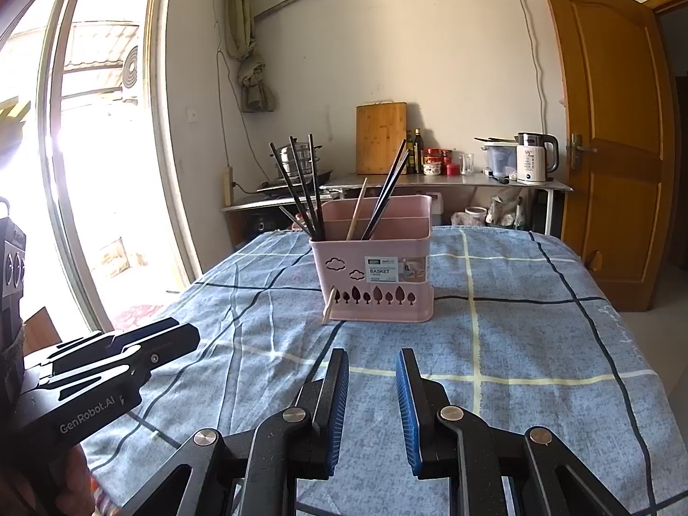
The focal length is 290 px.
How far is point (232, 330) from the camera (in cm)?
38.0
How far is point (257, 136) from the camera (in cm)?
171.2
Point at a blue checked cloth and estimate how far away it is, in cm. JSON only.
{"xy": [521, 355], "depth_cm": 28.2}
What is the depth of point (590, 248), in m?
1.241
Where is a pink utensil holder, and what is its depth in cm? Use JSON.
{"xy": [380, 277], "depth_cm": 35.5}
